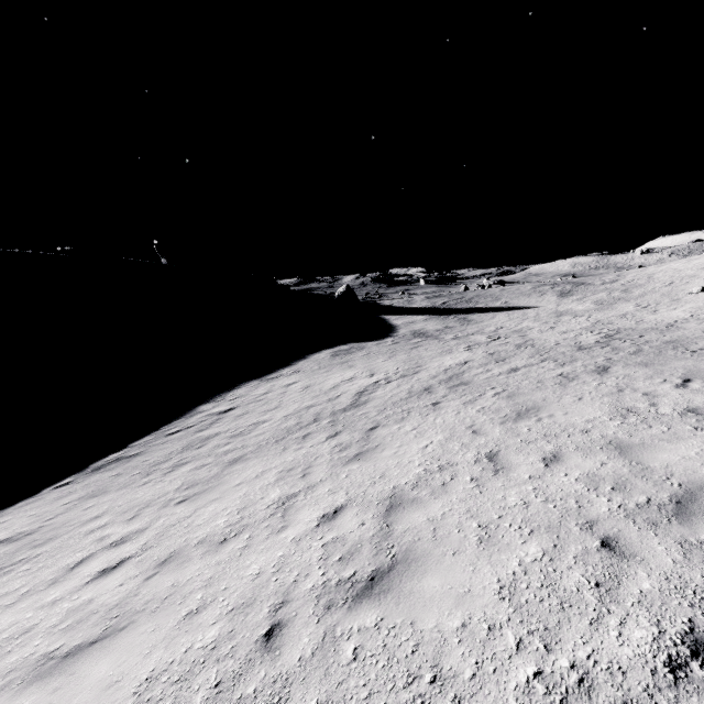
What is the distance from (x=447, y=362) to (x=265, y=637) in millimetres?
14129

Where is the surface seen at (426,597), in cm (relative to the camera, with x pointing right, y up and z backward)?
(88, -290, -415)

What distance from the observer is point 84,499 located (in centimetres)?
1003

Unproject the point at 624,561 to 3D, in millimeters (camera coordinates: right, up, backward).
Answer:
(3050, -2348, -3943)

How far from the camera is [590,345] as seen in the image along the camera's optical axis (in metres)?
14.8

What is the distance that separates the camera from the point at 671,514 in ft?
14.7

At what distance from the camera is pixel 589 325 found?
21234 mm

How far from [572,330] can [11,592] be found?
24188 mm

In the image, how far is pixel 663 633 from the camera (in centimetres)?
313

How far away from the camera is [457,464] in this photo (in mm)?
7031

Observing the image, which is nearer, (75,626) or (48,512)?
(75,626)

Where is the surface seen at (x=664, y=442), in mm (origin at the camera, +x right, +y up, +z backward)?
(5449, -1580, -6129)

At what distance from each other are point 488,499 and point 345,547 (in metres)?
2.39

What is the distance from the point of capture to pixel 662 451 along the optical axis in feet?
19.3

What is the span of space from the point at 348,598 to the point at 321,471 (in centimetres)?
399

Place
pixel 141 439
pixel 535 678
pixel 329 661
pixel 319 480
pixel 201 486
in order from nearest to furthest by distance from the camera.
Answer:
1. pixel 535 678
2. pixel 329 661
3. pixel 319 480
4. pixel 201 486
5. pixel 141 439

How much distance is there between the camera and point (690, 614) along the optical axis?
3.24 meters

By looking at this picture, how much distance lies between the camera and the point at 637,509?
4.69 meters

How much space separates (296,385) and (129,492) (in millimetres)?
9243

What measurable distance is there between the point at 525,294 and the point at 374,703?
47756mm

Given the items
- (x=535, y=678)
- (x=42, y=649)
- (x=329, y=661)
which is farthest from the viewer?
(x=42, y=649)

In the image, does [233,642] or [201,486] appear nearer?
[233,642]

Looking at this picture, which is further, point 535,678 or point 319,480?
point 319,480
